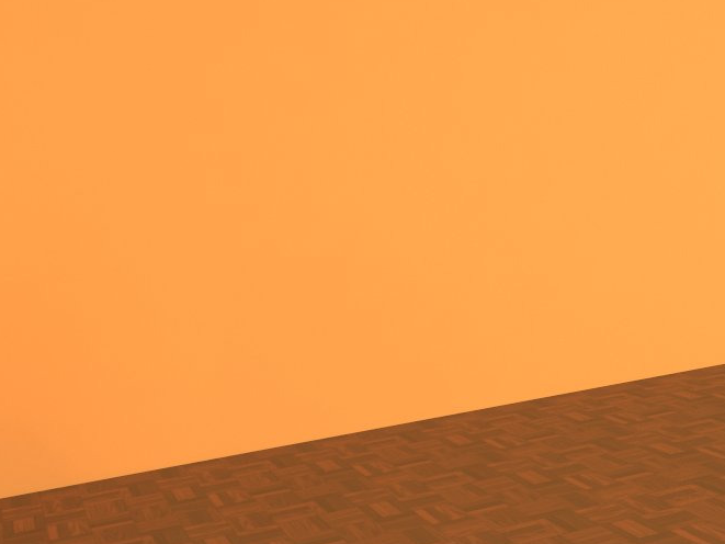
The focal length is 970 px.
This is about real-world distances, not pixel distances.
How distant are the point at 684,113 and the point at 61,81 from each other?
2.14 metres

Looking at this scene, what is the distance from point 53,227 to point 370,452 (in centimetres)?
113

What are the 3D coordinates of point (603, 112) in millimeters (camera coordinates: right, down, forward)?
(827, -548, 3369)

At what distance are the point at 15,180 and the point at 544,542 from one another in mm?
1694

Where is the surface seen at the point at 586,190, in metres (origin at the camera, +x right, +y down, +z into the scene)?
(0.77, -0.28, 3.37)

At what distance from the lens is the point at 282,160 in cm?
296

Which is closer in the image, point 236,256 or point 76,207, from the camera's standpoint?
point 76,207

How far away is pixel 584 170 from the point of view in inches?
132

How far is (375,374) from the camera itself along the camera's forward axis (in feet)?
10.3

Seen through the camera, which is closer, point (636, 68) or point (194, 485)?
point (194, 485)

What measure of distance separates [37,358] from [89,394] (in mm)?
181

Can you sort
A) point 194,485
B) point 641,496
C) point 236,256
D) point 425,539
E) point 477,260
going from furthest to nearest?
point 477,260
point 236,256
point 194,485
point 641,496
point 425,539

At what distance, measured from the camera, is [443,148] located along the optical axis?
3.16 metres

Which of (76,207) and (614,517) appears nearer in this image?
(614,517)

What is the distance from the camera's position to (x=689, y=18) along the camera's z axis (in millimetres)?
3471

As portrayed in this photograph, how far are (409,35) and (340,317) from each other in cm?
92

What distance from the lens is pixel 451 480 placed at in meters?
2.57

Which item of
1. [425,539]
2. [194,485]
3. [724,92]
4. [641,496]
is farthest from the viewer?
[724,92]

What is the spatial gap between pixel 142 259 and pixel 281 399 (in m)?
0.61

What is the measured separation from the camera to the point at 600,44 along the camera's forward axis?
132 inches

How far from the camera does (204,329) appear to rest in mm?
2907

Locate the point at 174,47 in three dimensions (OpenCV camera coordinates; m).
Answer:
(-0.55, -0.65, 2.82)

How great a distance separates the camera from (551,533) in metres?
2.17
